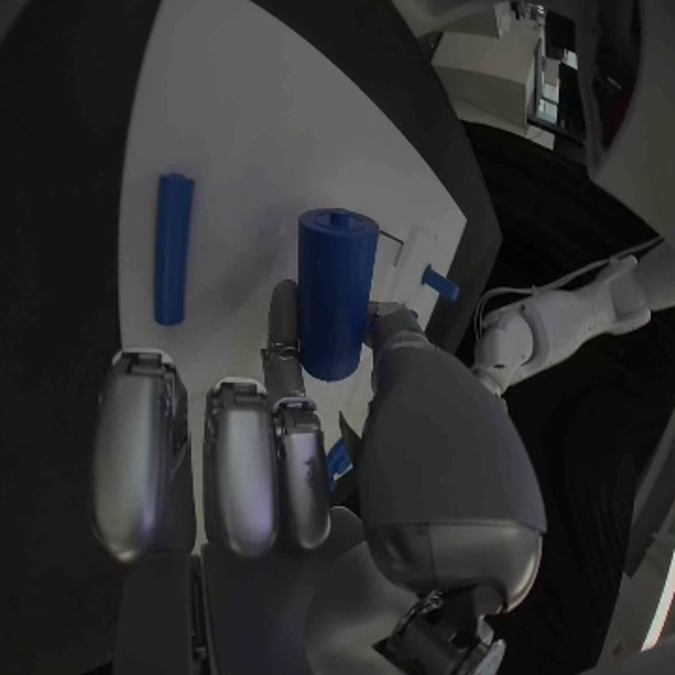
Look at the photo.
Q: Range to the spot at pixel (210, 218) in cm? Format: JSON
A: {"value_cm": 10.6}
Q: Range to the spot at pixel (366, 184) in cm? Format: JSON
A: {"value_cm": 17.1}
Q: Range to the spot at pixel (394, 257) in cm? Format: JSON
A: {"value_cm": 19.8}
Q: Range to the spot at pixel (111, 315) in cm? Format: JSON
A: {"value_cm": 8.7}
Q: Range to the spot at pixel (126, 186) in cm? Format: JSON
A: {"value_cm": 7.3}
